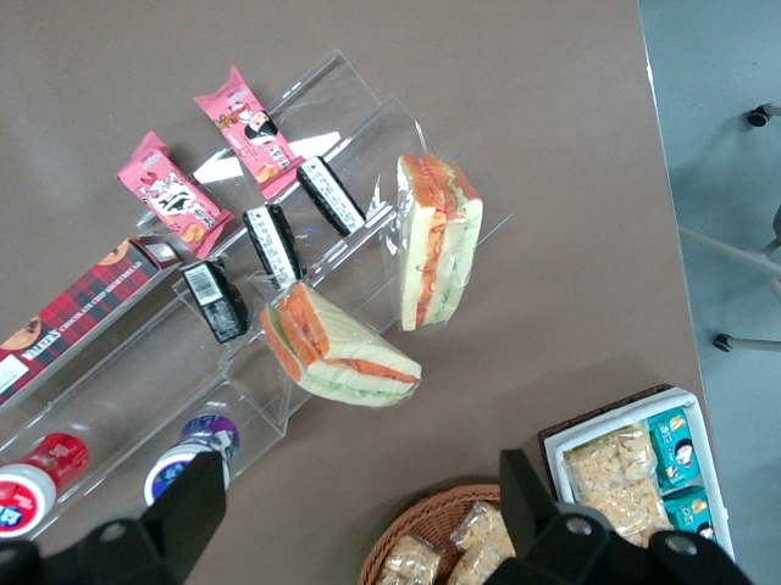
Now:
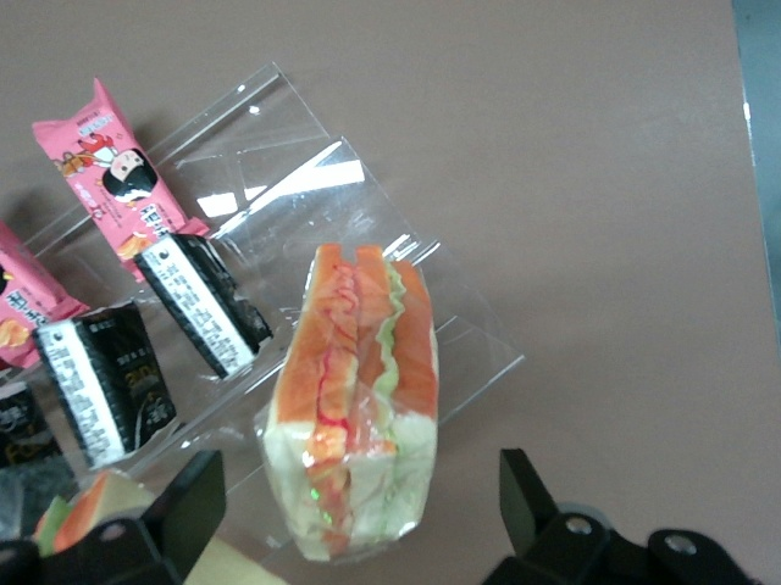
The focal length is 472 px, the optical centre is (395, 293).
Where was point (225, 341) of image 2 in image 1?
[348, 214]
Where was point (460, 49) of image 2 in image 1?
[456, 33]
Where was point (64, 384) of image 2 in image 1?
[262, 242]
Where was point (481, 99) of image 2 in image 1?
[472, 67]
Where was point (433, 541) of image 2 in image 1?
[457, 368]
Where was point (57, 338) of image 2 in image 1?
[258, 216]
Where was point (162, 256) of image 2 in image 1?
[312, 167]
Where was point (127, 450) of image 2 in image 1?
[297, 278]
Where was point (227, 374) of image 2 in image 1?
[350, 233]
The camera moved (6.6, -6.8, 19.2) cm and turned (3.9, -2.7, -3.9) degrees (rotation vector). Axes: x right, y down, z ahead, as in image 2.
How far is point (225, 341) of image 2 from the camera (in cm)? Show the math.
Same point in image 1: (348, 214)
Lens distortion: small
With the camera's turn undone = (348, 214) rotated by (-3.9, 2.7, 3.9) degrees = (375, 245)
Parallax in x = 375 - 225 = 150 px
Pixels from centre = 375 - 395 = -20 px
Depth = (focal length * move right - pixels from centre * move ahead) / parallax = (472 * 6.6 - (-20) * 19.2) / 150 = (3115.2 - (-384)) / 150 = 3499.2 / 150 = 23.3 cm
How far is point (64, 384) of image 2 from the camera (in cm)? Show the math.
Same point in image 1: (262, 242)
Lens distortion: small
With the camera's turn undone = (262, 242) rotated by (-3.9, 2.7, 3.9) degrees = (289, 267)
Parallax in x = 289 - 64 = 225 px
Pixels from centre = 289 - 395 = -106 px
Depth = (focal length * move right - pixels from centre * move ahead) / parallax = (472 * 6.6 - (-106) * 19.2) / 225 = (3115.2 - (-2035.2)) / 225 = 5150.4 / 225 = 22.9 cm
